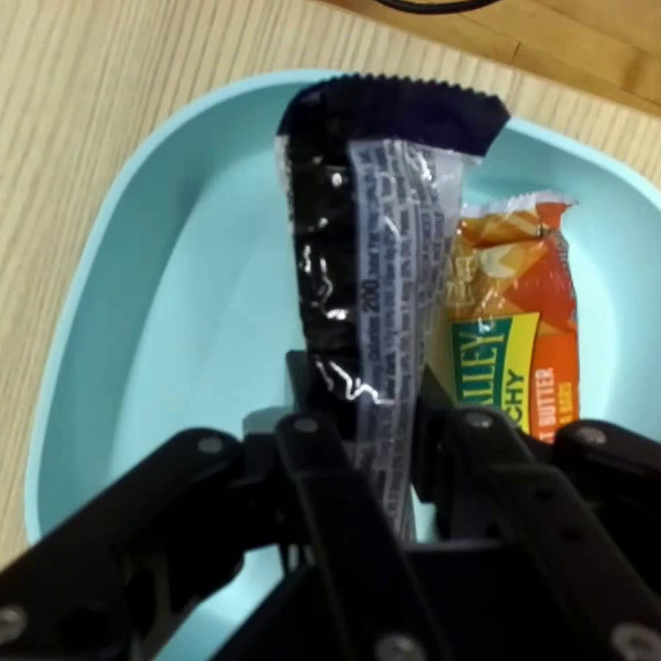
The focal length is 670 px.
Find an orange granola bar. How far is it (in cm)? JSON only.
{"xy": [512, 321], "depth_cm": 19.1}
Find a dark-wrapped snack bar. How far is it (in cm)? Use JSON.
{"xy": [385, 247], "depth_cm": 14.2}
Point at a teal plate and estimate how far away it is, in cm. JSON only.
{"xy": [198, 293], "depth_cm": 21.9}
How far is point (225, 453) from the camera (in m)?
0.118
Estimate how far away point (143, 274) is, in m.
0.214
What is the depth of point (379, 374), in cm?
14.4
